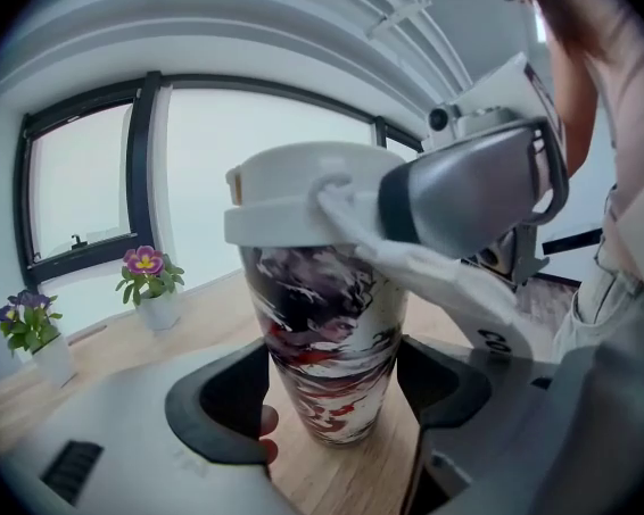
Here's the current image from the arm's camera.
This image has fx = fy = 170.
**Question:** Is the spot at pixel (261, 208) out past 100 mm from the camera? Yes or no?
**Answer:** No

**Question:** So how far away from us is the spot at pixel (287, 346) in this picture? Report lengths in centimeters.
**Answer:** 8.0 cm

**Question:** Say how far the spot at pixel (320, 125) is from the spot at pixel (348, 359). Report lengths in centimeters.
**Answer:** 137.3 cm

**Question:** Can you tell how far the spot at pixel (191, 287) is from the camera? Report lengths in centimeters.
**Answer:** 82.0 cm

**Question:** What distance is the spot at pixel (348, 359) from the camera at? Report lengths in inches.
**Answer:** 3.0 in

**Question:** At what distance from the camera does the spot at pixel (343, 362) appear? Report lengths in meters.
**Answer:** 0.076 m

